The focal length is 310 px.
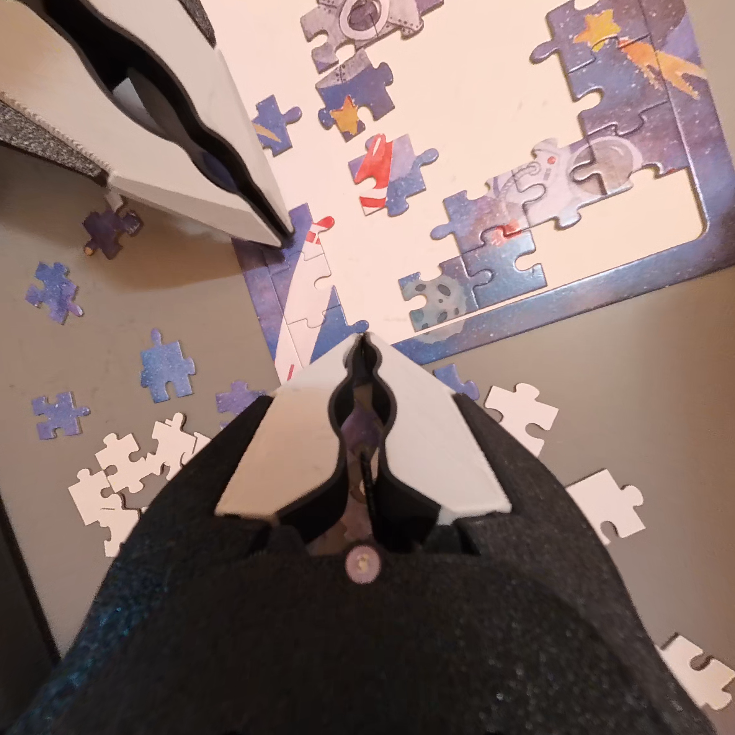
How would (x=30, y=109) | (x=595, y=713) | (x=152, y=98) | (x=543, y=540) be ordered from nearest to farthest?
(x=595, y=713), (x=543, y=540), (x=30, y=109), (x=152, y=98)

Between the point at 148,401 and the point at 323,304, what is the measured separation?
0.403 feet

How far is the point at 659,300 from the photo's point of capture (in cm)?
13.3

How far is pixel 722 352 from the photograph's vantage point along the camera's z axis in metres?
0.13

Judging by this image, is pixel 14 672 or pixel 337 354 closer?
pixel 337 354

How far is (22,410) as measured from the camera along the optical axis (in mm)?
201

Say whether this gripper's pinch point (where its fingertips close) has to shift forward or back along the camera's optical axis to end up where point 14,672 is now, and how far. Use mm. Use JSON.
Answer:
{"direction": "forward", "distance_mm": 45}

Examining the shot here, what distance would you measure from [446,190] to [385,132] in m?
0.04

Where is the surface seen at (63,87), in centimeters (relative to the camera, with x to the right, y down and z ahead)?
(-8.6, -8.0, 8.8)

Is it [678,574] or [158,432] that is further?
[158,432]

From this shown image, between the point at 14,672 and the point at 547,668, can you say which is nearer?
the point at 547,668

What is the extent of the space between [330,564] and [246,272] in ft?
0.51

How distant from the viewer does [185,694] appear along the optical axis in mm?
39

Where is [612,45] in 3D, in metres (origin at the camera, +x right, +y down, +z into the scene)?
(0.102, -0.134, 0.128)

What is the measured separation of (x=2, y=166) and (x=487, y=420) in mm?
309

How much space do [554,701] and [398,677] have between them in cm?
1.9

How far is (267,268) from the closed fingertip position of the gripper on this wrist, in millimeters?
66

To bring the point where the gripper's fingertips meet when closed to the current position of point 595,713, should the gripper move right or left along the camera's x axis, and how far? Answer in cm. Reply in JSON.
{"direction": "right", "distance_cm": 2.9}

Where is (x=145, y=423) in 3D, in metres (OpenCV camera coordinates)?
(-0.134, 0.034, 0.186)

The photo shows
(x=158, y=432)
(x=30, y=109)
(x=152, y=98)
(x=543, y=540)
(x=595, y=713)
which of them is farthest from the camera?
(x=158, y=432)

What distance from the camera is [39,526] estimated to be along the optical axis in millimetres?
206

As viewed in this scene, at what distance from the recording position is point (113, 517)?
193 mm

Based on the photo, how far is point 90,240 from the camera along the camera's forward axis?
7.15 inches

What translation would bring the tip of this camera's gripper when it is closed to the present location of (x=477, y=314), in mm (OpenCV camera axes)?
(53, -10, -5)

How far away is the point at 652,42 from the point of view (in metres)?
0.12

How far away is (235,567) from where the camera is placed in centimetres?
5.1

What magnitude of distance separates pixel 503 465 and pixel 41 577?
312mm
